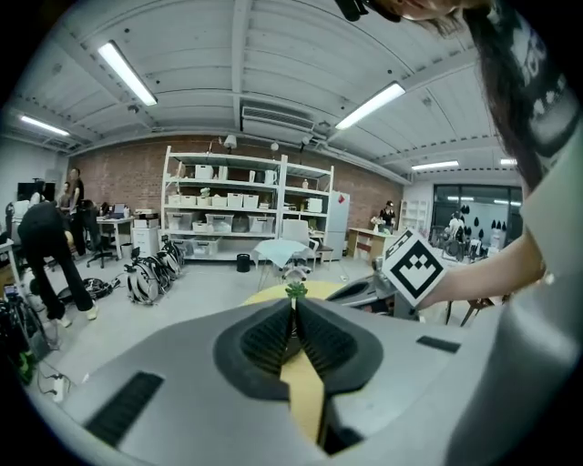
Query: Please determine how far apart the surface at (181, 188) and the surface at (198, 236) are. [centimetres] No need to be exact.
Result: Straight line: 101 centimetres.
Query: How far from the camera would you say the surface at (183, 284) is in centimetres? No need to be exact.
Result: Its depth is about 146 centimetres.
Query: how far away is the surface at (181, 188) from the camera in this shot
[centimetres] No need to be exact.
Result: The camera is 213 centimetres from the surface at (181, 188).
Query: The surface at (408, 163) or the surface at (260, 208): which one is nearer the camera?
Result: The surface at (260, 208) is the nearer one.
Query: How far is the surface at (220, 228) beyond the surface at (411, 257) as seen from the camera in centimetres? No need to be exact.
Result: I'd say 186 centimetres.
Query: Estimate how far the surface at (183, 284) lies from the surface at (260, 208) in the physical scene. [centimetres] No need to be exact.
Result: Estimated: 158 centimetres.
